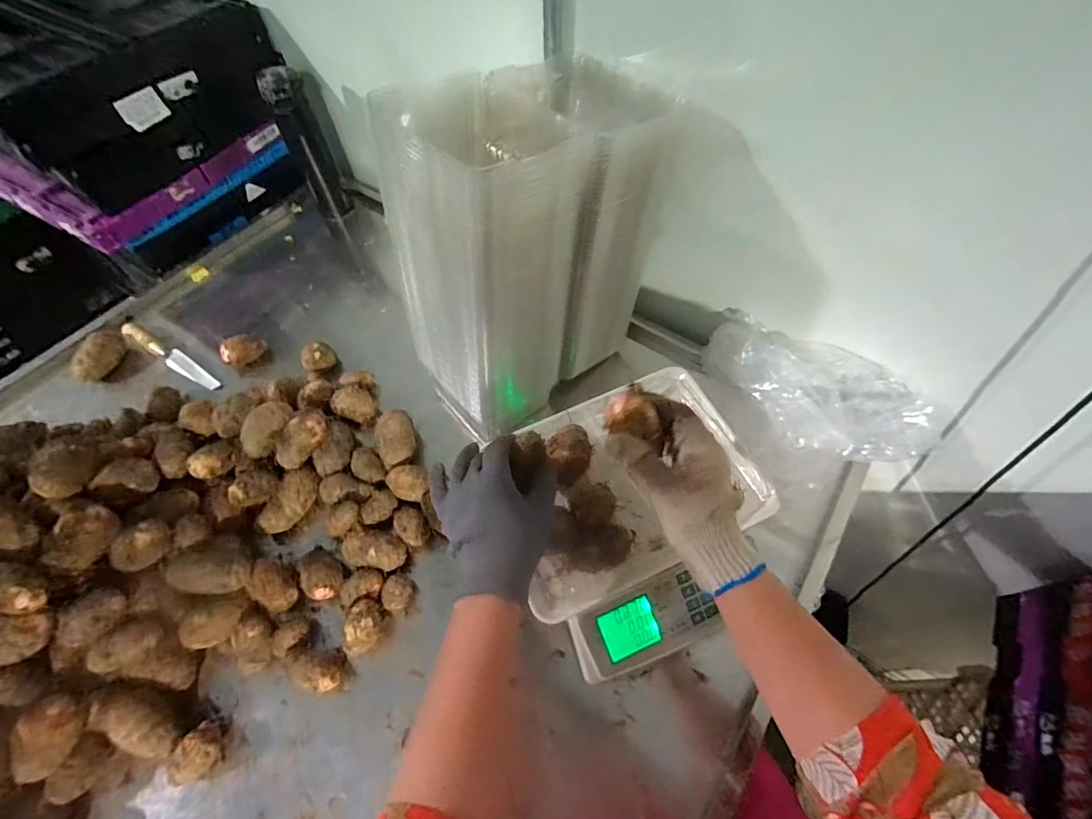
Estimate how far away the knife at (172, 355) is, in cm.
73.5
